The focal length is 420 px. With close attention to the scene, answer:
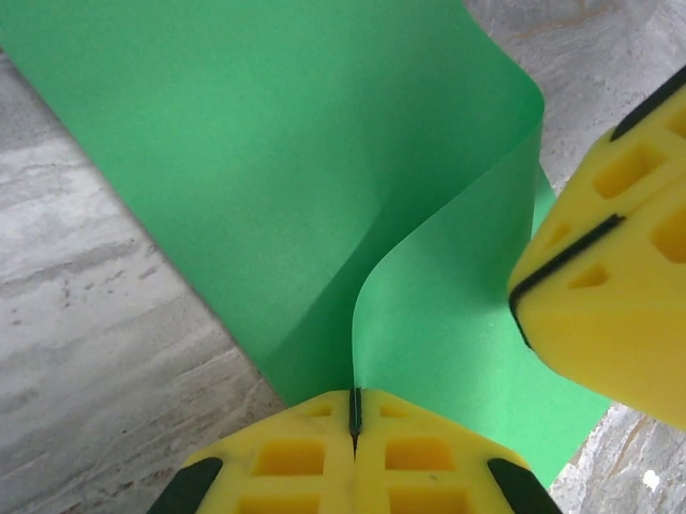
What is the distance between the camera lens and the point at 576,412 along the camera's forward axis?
0.418 feet

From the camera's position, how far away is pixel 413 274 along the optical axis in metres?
0.10

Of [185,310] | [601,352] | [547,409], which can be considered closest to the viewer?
[601,352]

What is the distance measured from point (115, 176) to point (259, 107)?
0.100 feet

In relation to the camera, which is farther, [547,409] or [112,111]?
[547,409]

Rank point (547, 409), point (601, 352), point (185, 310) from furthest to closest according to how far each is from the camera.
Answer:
point (547, 409) > point (185, 310) > point (601, 352)

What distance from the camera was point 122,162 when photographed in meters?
0.08

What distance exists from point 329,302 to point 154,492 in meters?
0.05

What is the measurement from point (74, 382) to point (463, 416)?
0.281 feet

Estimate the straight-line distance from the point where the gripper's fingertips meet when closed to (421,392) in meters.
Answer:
0.02

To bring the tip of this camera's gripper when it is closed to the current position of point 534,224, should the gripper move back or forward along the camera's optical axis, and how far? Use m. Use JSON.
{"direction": "forward", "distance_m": 0.026}

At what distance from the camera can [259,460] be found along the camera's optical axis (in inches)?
2.59

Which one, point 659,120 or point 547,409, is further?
point 547,409

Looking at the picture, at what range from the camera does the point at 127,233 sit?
0.250 ft

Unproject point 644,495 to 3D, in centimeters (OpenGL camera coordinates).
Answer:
(10.4, -8.3, -14.6)

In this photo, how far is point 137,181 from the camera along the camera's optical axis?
7.7 cm

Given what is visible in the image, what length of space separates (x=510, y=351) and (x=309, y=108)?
8.0 cm

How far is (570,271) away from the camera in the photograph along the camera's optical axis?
6.4 cm

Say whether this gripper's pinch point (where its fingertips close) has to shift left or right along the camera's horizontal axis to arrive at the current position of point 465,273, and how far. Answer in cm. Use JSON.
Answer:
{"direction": "right", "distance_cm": 2.7}

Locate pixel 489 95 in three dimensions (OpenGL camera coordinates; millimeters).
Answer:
(37, 43, -110)

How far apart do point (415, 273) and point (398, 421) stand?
36mm

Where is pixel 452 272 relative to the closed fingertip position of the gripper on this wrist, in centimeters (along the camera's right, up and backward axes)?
(2.4, 3.1, -0.9)

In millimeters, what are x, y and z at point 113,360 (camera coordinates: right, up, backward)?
(-43, -19, -76)

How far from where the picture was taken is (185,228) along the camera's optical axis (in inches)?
3.17

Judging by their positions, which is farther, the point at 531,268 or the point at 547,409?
the point at 547,409

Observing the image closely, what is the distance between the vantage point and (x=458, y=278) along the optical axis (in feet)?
0.33

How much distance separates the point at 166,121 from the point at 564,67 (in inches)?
4.46
